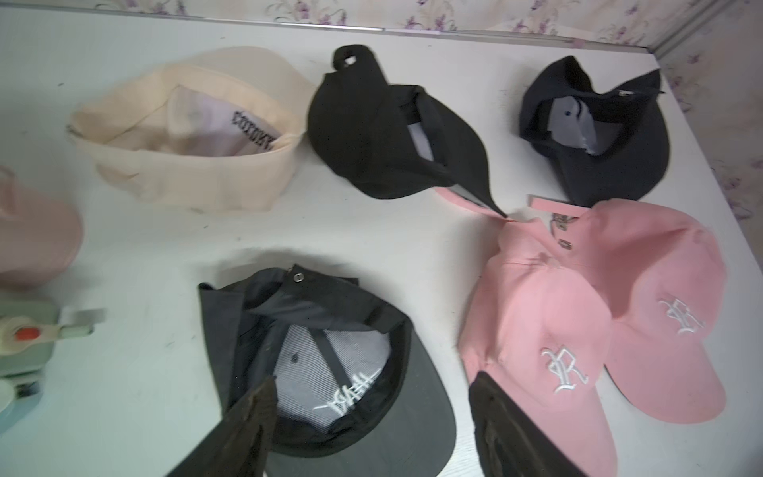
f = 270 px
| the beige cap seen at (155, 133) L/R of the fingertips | left |
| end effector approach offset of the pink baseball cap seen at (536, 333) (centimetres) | 14.9 |
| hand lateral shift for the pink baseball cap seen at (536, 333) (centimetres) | 17.2 to the right |
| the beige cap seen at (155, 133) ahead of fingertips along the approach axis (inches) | 10.0 |
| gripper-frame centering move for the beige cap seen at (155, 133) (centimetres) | 24.8 to the left, 4.8 up |
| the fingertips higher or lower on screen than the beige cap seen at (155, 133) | lower |
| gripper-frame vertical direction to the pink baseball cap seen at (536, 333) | down |
